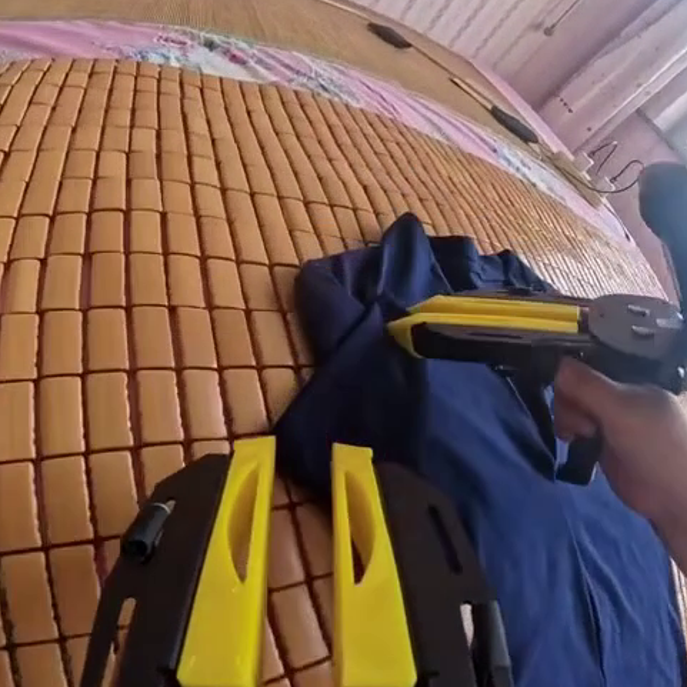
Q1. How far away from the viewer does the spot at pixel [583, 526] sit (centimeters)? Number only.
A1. 28.1

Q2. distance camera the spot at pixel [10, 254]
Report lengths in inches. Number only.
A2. 6.9

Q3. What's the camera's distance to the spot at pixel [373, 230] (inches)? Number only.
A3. 13.5

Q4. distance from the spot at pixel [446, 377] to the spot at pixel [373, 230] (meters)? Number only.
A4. 0.141

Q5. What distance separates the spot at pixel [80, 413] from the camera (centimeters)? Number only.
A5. 15.3

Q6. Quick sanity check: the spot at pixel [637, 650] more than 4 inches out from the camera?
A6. Yep.

